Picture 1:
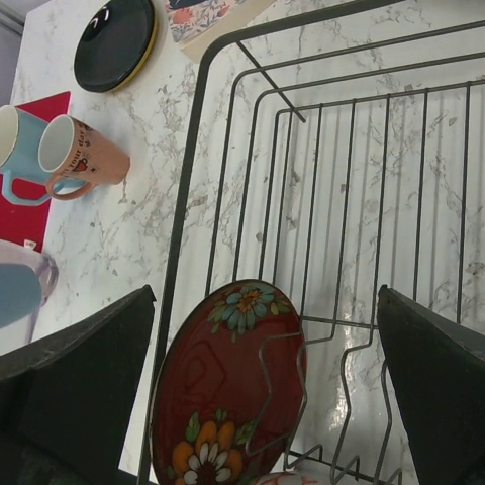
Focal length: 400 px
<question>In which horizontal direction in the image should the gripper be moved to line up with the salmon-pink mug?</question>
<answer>Left</answer>
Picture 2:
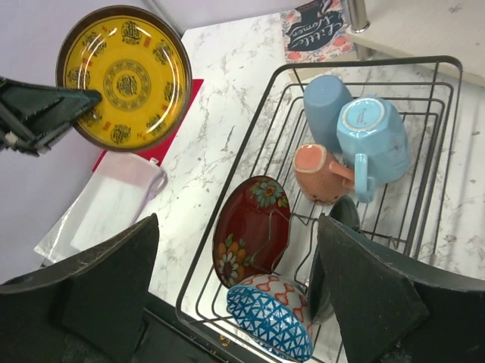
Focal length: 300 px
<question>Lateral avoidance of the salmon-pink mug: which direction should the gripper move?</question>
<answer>Left</answer>
